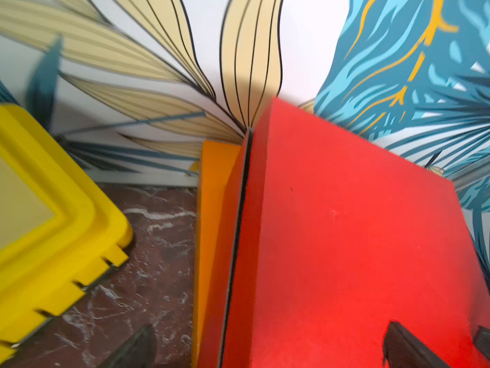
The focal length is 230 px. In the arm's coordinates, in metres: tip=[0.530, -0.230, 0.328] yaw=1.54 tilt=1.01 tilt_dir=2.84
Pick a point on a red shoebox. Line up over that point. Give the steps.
Red shoebox: at (345, 252)
Where the gripper would land: (241, 331)
Gap right in the picture ≈ 0.074 m
Gap up in the picture ≈ 0.048 m
Picture right, in the arm's axes = (cos(yaw), sin(yaw)) = (cos(1.54), sin(1.54)) = (0.031, 1.000)
Picture up, in the arm's axes = (-sin(yaw), cos(yaw)) = (-1.000, 0.031)
Move = gap right × picture right + gap up × picture up = 0.074 × (0.031, 1.000) + 0.048 × (-1.000, 0.031) = (-0.046, 0.075) m
Target = tip + move = (0.530, -0.230) + (-0.046, 0.075) = (0.484, -0.155) m
Distance to move = √((-0.046)² + 0.075²) = 0.088 m
Lined up already (within 0.02 m)? 0.088 ≥ 0.02, so no
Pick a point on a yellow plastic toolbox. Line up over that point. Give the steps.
Yellow plastic toolbox: at (35, 232)
Where the gripper would land: (241, 331)
Gap right in the picture ≈ -0.144 m
Gap up in the picture ≈ 0.064 m
Picture right, in the arm's axes = (cos(yaw), sin(yaw)) = (cos(1.54), sin(1.54)) = (0.031, 1.000)
Picture up, in the arm's axes = (-sin(yaw), cos(yaw)) = (-1.000, 0.031)
Move = gap right × picture right + gap up × picture up = -0.144 × (0.031, 1.000) + 0.064 × (-1.000, 0.031) = (-0.068, -0.142) m
Target = tip + move = (0.530, -0.230) + (-0.068, -0.142) = (0.462, -0.372) m
Distance to move = √((-0.068)² + (-0.142)²) = 0.157 m
Lined up already (within 0.02 m)? 0.157 ≥ 0.02, so no
